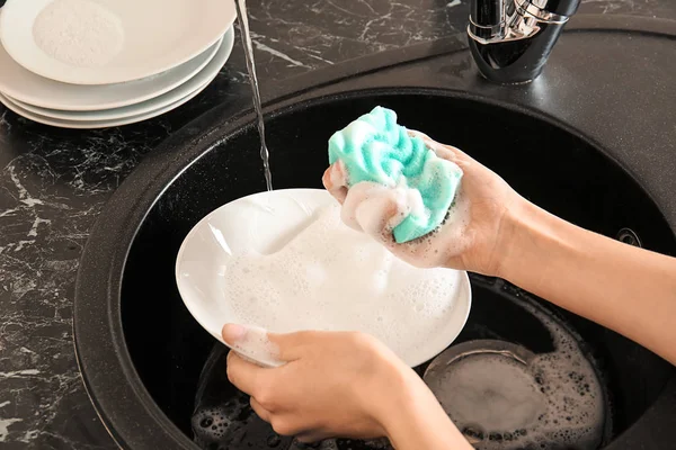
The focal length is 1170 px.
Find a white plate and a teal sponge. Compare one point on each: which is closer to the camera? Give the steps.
White plate: at (277, 230), depth: about 90.5 cm
Teal sponge: at (397, 167), depth: about 79.6 cm
Comparison: 79.6 < 90.5
Answer: teal sponge
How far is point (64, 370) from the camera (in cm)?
79.1
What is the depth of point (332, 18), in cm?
108.0
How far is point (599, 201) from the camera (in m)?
0.936
